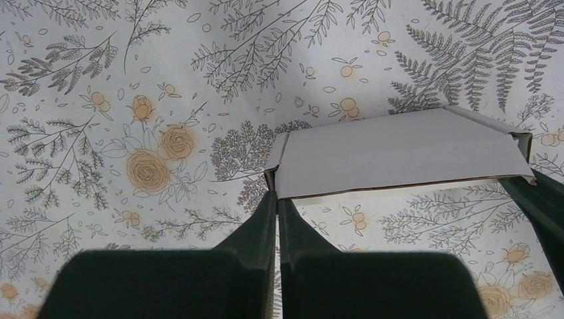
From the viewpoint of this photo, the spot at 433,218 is 9 inches away.
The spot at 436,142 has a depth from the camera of 6 inches.
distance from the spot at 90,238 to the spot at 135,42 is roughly 8 inches
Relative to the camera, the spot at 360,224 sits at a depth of 10 inches.
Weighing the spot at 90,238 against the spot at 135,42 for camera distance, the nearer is the spot at 135,42.
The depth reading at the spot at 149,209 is 10 inches.
